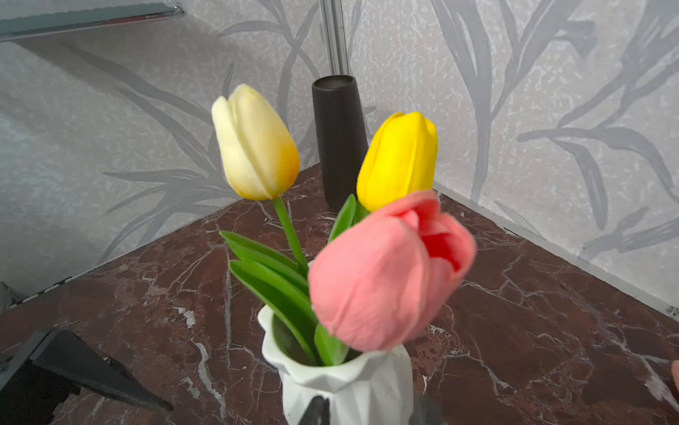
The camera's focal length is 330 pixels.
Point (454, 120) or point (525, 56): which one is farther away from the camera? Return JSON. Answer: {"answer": "point (454, 120)"}
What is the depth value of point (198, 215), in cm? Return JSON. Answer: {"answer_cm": 76.3}
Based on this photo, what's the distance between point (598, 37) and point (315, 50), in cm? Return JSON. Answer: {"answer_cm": 55.0}
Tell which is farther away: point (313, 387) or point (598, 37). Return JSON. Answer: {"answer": "point (598, 37)"}
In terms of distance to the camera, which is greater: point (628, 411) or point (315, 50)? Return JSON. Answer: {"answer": "point (315, 50)"}
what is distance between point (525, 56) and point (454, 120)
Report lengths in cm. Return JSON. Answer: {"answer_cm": 16.1}
